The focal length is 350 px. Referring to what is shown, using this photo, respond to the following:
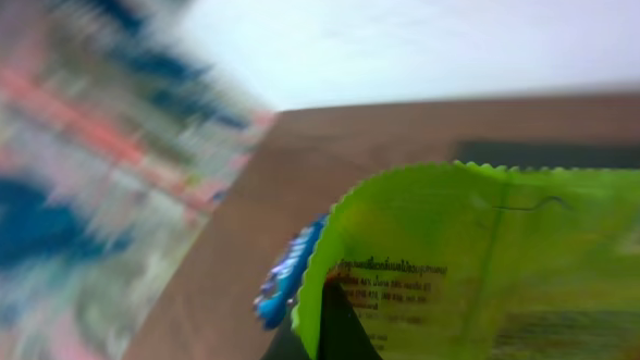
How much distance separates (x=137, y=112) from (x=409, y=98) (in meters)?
0.877

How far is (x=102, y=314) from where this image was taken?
1.121 metres

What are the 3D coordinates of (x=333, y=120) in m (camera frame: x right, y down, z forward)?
(0.029, -0.129, 0.764)

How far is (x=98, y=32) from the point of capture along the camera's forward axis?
101.4 cm

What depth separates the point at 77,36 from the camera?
0.993 metres

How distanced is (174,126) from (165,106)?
7.0 centimetres

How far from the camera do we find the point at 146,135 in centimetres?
111.3

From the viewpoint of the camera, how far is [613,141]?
1.071 ft

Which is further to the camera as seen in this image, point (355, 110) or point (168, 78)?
point (168, 78)

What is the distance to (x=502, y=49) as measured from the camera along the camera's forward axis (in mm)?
415

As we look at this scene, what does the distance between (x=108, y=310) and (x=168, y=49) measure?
865 millimetres

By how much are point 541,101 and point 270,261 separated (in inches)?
18.92

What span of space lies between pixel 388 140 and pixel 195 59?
0.843 meters

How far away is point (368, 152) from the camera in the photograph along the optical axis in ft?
1.978

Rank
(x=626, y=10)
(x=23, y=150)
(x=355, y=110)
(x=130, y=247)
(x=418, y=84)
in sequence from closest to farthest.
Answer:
(x=626, y=10)
(x=418, y=84)
(x=355, y=110)
(x=23, y=150)
(x=130, y=247)

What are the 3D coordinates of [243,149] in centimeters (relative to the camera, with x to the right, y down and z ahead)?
(-27.5, -10.9, 126.6)

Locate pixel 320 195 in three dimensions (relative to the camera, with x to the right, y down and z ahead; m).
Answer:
(0.001, 0.027, 0.640)

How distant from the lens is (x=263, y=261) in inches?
26.03

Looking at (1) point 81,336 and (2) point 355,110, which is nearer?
(2) point 355,110

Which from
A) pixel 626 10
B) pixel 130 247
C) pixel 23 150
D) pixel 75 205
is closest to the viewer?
pixel 626 10

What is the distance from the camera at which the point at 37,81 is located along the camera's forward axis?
0.963 meters

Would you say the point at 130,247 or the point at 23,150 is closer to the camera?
the point at 23,150
